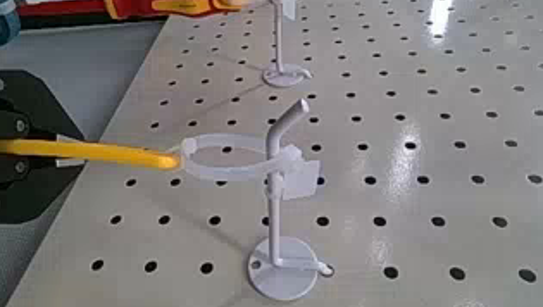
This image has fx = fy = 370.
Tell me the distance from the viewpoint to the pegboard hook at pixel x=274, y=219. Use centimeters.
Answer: Looks like 15.0 cm.
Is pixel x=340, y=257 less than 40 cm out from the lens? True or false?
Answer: true
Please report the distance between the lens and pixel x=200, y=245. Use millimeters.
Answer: 192 mm.
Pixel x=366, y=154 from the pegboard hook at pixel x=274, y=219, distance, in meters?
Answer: Approximately 0.107 m.
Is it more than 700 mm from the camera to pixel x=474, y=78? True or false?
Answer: false
